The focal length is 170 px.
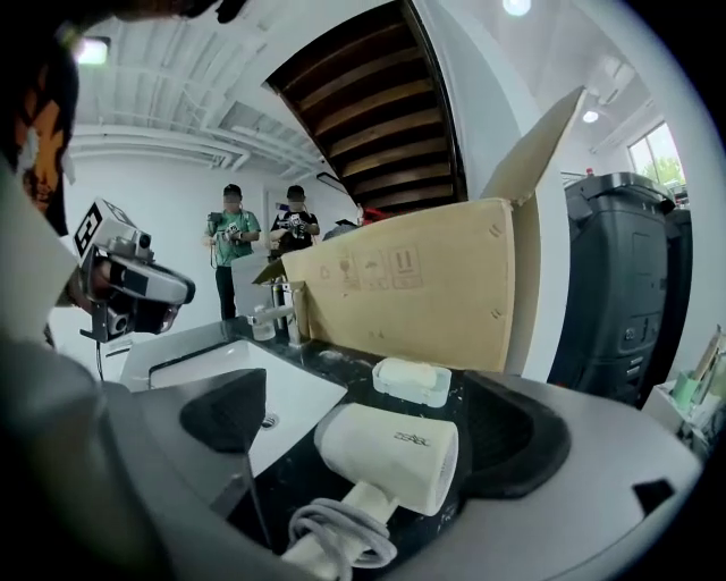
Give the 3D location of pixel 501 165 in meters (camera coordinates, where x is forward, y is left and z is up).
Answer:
(0.415, -0.478, 0.412)

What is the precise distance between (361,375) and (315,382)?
0.089 meters

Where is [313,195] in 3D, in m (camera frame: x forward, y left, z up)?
(2.998, 0.938, 1.717)

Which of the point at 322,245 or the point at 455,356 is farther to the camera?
the point at 322,245

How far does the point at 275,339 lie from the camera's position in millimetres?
465

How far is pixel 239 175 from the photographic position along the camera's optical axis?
1972 millimetres

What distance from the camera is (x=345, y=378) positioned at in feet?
0.985

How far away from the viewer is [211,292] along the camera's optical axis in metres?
1.745

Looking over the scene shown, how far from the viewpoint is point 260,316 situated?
336 mm

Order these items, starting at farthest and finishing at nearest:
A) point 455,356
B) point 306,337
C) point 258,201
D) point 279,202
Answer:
1. point 279,202
2. point 258,201
3. point 306,337
4. point 455,356

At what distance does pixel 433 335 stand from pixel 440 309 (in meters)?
0.055

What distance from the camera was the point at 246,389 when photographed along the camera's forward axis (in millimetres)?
61

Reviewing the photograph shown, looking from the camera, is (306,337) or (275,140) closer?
(306,337)

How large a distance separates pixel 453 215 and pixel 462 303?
0.136 m

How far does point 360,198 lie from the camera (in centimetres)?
222.5

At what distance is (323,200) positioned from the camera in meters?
3.184

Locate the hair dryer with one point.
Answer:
(390, 454)

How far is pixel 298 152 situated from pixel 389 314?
9.351 ft
